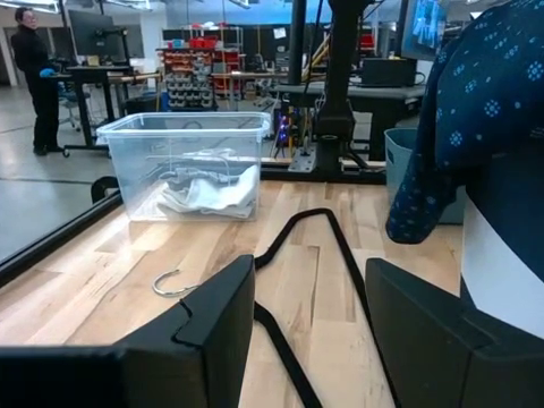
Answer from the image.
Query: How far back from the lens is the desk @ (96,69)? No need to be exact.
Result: 113 inches, roughly.
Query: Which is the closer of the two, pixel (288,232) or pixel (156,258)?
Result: Pixel (156,258), I think.
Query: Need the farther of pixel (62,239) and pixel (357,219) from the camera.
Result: Pixel (357,219) is further away.
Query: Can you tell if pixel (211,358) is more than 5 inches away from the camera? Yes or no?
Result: no
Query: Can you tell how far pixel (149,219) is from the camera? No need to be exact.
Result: It's 26 inches away.
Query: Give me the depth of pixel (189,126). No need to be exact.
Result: Roughly 27 inches from the viewpoint.
